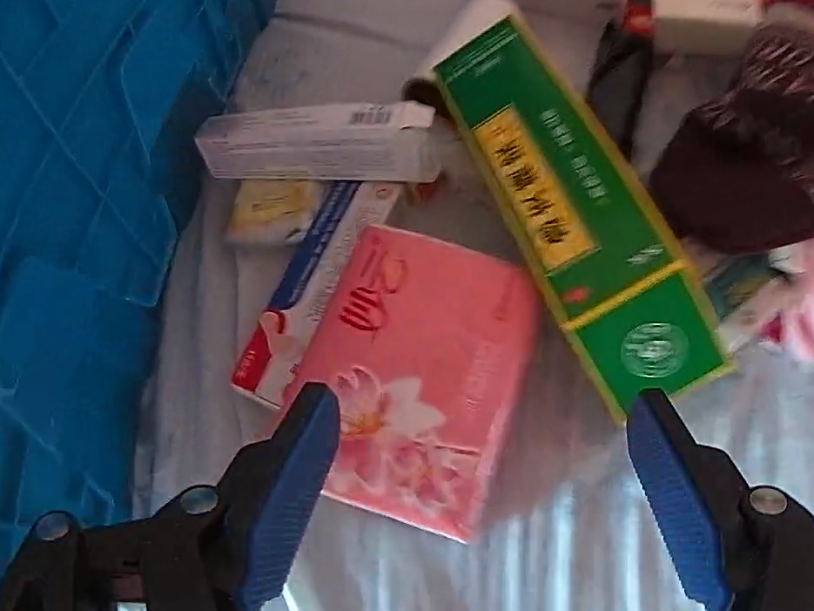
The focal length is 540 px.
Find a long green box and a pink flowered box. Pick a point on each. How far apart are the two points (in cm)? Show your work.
Long green box: pixel (568, 199), depth ≈ 21.5 cm
Pink flowered box: pixel (428, 364), depth ≈ 20.1 cm
Offset across the image ≈ 8.5 cm
Depth offset = 21.5 - 20.1 = 1.4 cm
Distance = √(offset across the image² + depth offset²) = √(8.5² + 1.4²) = 8.6 cm
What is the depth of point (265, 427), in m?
0.231
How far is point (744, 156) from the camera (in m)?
0.243
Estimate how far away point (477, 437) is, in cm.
19.0
